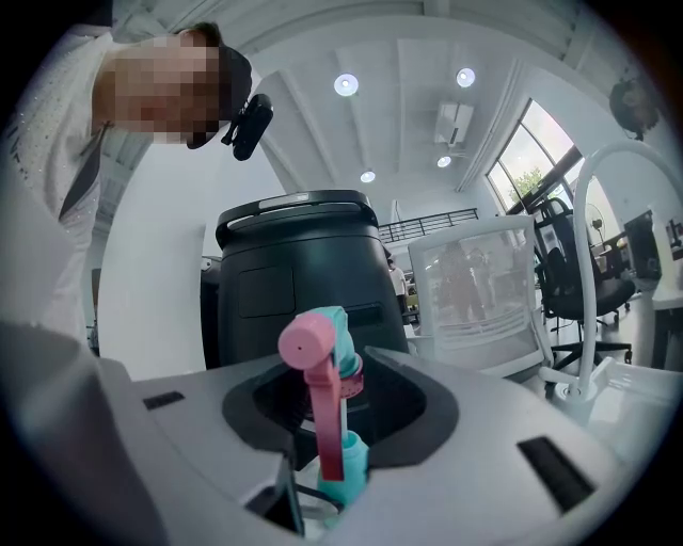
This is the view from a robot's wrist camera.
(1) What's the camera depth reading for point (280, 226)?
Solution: 413 millimetres
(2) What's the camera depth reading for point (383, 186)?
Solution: 5646 millimetres
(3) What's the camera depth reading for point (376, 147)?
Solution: 4316 millimetres
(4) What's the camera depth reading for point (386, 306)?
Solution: 389 millimetres
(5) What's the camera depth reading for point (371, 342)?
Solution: 353 millimetres
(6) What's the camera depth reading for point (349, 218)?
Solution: 434 millimetres
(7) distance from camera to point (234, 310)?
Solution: 370 millimetres
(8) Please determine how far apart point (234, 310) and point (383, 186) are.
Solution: 6538 millimetres
